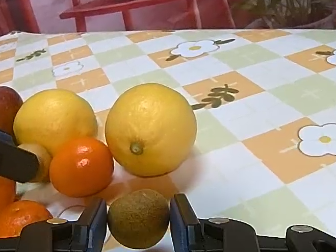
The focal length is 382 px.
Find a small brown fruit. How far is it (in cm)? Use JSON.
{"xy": [139, 218], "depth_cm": 13.7}
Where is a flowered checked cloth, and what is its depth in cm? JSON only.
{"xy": [335, 111], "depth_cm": 25.9}
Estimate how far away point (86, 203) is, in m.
0.233
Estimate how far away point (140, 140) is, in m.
0.211
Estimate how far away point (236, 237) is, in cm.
9.2
